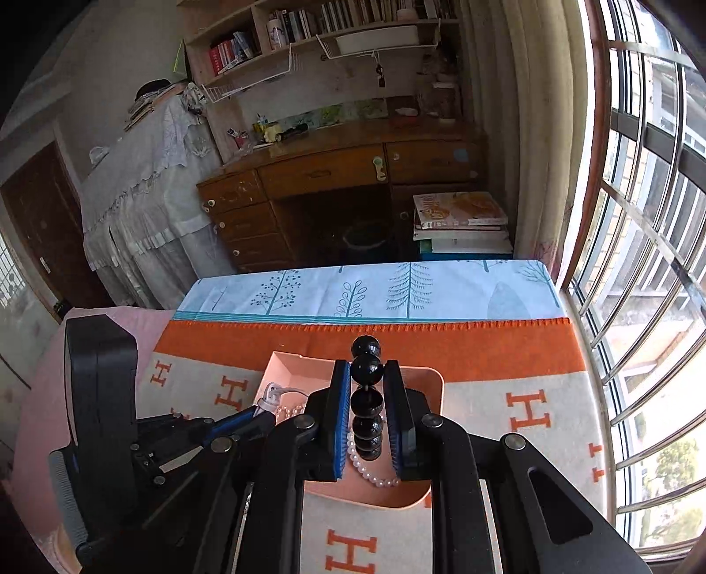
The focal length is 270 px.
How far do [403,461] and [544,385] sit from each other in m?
0.259

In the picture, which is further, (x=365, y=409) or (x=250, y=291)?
(x=250, y=291)

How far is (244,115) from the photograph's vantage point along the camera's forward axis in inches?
45.57

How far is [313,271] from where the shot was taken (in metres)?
0.449

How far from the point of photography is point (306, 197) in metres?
1.196

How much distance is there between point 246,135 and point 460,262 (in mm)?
1371

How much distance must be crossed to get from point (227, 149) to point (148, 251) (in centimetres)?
72.9

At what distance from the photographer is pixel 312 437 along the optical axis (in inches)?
2.98

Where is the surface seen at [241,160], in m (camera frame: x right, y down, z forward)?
(-0.552, -0.642, 1.012)

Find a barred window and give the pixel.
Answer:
(640,221)

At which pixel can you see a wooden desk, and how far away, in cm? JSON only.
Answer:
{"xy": [336, 172], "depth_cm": 89.3}

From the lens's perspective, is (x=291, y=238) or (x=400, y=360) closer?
(x=400, y=360)

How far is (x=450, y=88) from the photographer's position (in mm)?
755

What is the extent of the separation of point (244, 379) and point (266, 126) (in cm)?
139.9

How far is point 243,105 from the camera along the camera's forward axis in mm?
1109

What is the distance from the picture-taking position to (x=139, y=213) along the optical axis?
39.00 inches

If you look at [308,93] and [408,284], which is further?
[308,93]

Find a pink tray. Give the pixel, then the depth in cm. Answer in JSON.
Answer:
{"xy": [435, 384], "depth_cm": 23.5}

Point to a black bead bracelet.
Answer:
(366, 409)

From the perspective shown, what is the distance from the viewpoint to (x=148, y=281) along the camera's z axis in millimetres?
1230

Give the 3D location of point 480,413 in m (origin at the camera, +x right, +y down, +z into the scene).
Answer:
(0.119, 0.112, 0.240)
